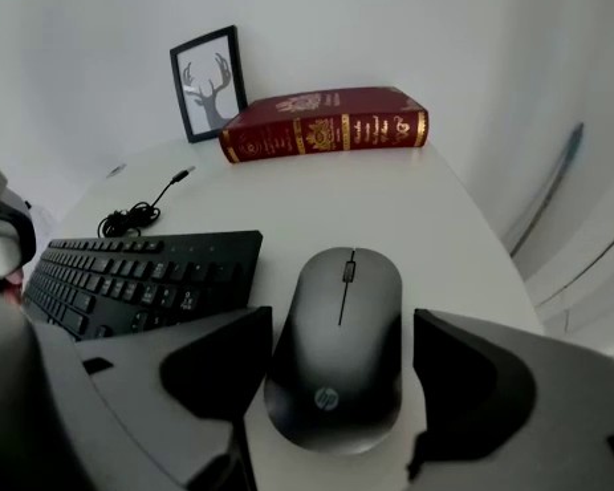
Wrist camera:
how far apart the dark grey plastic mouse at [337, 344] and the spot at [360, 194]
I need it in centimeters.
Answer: 13.6
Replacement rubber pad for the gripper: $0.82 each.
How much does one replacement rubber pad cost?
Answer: $0.82
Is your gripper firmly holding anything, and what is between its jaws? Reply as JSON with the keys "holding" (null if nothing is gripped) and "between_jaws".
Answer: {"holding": null, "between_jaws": "computer mouse"}
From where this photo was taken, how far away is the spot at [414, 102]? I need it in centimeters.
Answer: 19.8
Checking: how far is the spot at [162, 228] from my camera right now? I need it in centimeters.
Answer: 20.3
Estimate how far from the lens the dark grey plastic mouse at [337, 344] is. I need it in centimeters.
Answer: 8.1
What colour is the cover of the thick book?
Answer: The book's cover is dark red with gold decoration.
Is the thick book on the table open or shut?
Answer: The book is shut.
